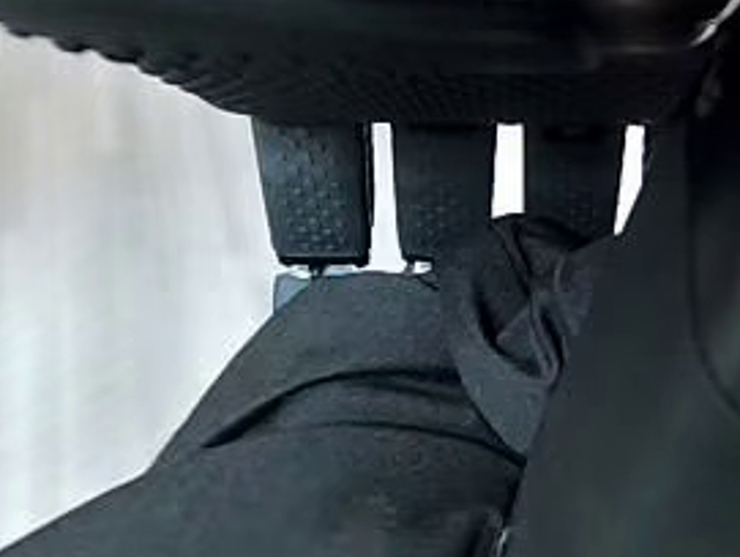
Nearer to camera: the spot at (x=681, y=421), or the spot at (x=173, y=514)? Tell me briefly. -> the spot at (x=681, y=421)
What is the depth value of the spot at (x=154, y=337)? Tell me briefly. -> Its depth is about 84.5 cm.
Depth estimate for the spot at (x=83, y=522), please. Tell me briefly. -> Approximately 11.2 cm.
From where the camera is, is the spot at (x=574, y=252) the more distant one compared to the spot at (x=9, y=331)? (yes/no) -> No
